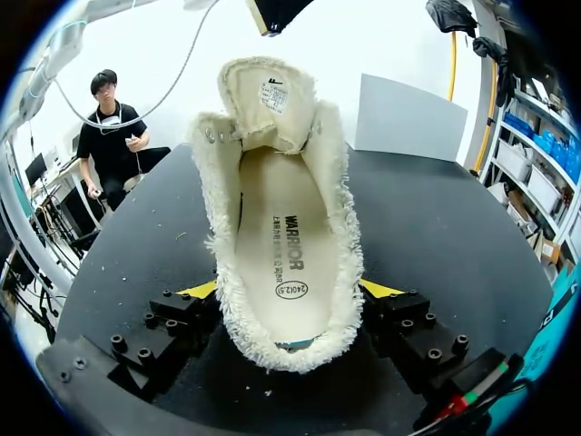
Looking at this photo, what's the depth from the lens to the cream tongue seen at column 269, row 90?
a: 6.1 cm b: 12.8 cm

b

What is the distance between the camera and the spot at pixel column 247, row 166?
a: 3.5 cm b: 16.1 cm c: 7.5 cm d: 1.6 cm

b

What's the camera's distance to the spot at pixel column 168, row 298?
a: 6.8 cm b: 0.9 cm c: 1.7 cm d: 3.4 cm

a

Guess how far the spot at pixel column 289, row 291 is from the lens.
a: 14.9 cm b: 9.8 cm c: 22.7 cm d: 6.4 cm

b

